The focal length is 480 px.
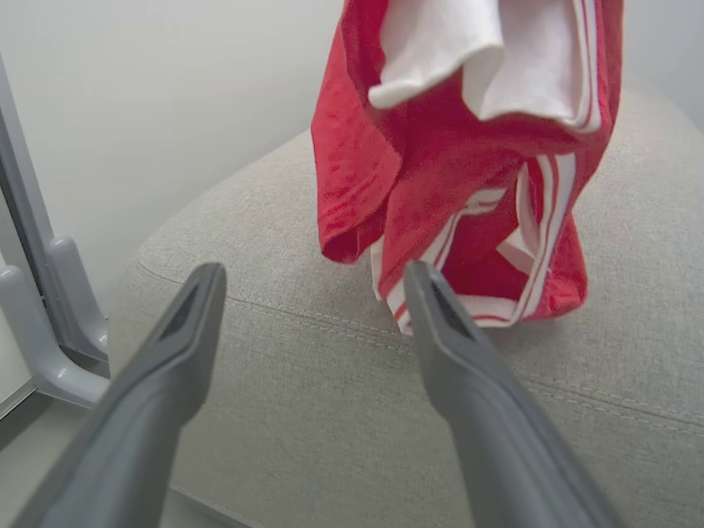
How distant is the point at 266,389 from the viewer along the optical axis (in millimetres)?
326

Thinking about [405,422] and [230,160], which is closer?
[405,422]

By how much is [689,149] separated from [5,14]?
2.487 feet

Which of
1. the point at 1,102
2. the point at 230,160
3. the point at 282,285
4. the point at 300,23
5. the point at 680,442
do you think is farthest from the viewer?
the point at 300,23

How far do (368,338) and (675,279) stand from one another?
0.200m

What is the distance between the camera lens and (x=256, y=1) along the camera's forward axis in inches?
34.86

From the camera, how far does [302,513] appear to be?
36.4 cm

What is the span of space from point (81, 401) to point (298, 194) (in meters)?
0.427

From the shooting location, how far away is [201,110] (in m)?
0.814

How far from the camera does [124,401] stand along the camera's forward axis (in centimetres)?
7.1

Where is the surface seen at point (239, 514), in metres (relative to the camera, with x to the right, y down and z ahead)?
(-0.098, 0.219, 0.413)

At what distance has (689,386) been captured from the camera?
0.256 m

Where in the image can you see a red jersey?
(470, 131)

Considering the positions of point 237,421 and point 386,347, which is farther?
point 237,421

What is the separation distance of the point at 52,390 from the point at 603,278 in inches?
25.79

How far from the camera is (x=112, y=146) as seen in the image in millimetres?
652

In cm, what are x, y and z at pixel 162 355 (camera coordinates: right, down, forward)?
(-3.2, 1.6, 7.9)

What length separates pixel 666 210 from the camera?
380 mm
